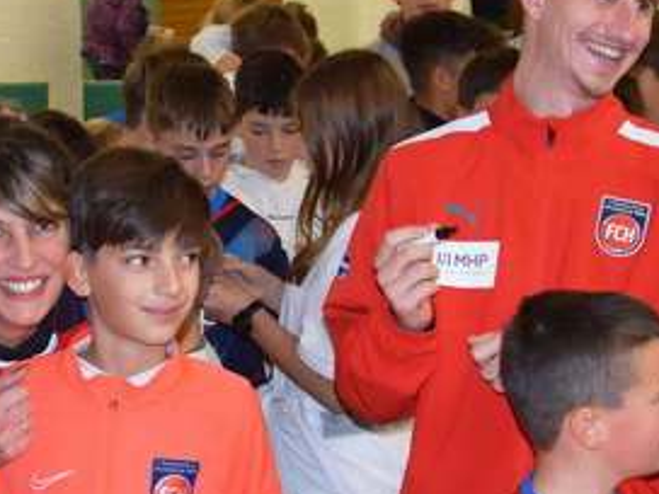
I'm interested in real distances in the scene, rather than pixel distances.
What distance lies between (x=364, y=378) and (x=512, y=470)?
33 cm

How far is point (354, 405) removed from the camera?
2.96m

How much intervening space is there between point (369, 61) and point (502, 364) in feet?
4.74

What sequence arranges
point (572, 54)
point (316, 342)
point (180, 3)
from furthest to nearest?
point (180, 3) > point (316, 342) > point (572, 54)

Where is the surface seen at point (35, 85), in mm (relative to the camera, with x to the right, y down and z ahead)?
(-1736, -955, 8940)

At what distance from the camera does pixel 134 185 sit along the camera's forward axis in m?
2.92

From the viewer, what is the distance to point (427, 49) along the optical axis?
5127mm

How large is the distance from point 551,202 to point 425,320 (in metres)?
0.39

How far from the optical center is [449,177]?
9.75ft

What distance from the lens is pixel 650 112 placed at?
4.98m

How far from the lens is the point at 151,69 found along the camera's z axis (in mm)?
4759

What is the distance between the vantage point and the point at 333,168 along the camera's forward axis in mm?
3920

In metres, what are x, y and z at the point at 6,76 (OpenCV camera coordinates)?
(-2.56, -1.36, 12.02)

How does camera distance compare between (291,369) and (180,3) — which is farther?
(180,3)

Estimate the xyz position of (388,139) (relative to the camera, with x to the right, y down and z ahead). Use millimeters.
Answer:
(155, -281, 3872)

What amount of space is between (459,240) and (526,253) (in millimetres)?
137

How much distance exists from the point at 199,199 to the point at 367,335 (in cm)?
45

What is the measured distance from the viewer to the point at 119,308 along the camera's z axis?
9.38 ft

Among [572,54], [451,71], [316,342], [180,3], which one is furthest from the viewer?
[180,3]

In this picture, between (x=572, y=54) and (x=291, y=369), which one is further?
(x=291, y=369)

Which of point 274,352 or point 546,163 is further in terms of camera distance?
point 274,352

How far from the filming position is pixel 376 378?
9.28ft

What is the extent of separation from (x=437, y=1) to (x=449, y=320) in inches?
172
